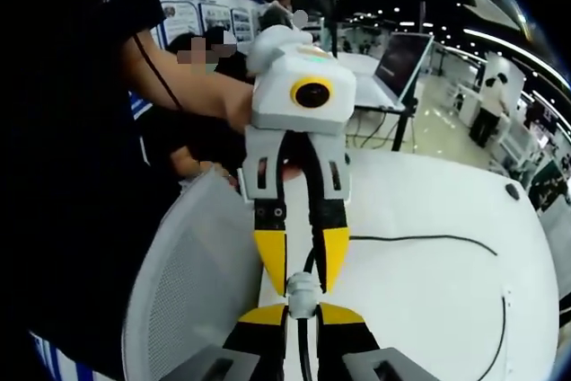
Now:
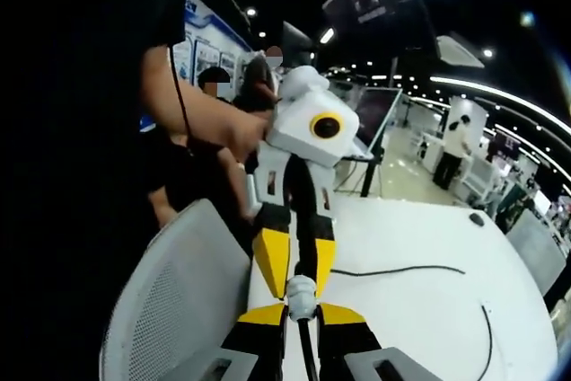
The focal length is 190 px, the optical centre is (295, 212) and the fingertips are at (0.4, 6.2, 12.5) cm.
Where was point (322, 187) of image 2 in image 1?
[330, 161]
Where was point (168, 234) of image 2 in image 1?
[177, 212]
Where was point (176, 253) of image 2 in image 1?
[188, 230]
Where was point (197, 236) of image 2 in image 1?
[209, 208]
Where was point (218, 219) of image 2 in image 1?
[231, 187]
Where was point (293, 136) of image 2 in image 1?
[276, 113]
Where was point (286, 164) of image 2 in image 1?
[280, 145]
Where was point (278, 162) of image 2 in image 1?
[270, 144]
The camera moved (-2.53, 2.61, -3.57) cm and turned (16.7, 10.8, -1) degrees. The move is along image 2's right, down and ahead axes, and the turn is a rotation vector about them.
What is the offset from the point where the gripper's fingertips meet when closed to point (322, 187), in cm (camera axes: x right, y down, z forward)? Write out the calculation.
Same point in image 1: (330, 161)
Lens distortion: small
With the camera's turn undone = (330, 161) rotated by (-16.7, -10.8, 1) degrees = (293, 218)
Parallax in y = 218 - 187 = 31 px
Pixels from centre = 218 - 212 = 6 px
Depth = (focal length * move down - pixels from centre * move ahead) / parallax = (190 * 2.61 - 6 * (-3.57)) / 31 = (495.9 - (-21.42)) / 31 = 517.32 / 31 = 16.7 cm
Right of the camera = (x - centre x) * depth / focal length = (322 - 295) * 16.7 / 190 = 2.4 cm
Down from the camera = (y - centre y) * depth / focal length = (187 - 212) * 16.7 / 190 = -2.2 cm
From the fingertips = (right, down, depth) - fingertips = (2.4, -2.2, 16.7) - (0.4, 6.2, 12.5) = (2.0, -8.4, 4.2) cm
Is that point where the fingertips would close? no
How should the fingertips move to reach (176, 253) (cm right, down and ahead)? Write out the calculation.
Same point in image 1: (188, 230)
Lens distortion: too large to triangulate
Depth by eye ~ 22.2 cm
Right of the camera ~ -16.5 cm
Down from the camera ~ 5.7 cm
From the fingertips = (right, down, depth) - fingertips = (-16.5, 5.7, 22.2) - (0.4, 6.2, 12.5) = (-16.9, -0.5, 9.7) cm
Is that point where the fingertips would close? no
